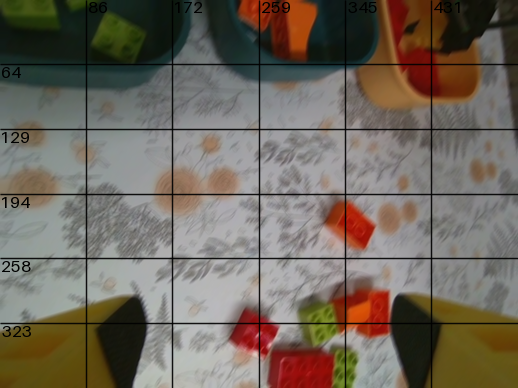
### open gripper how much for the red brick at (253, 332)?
Roughly 3.6cm.

